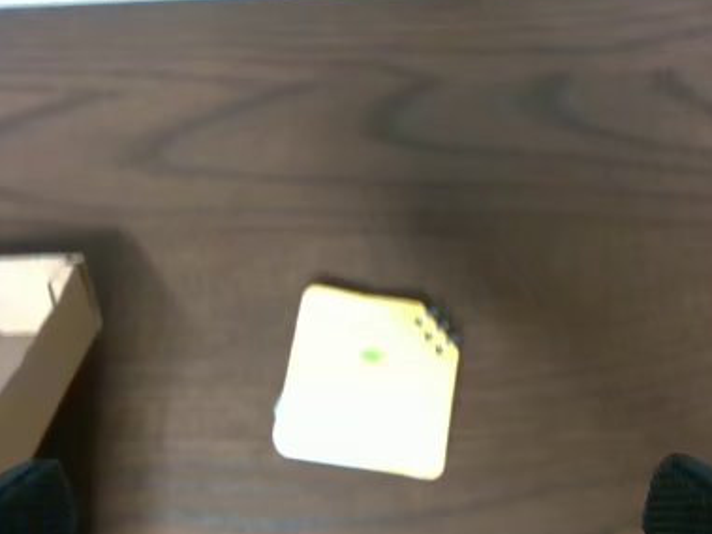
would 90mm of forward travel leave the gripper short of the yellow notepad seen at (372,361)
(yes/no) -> yes
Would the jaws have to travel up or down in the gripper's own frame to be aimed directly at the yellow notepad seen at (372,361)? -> down
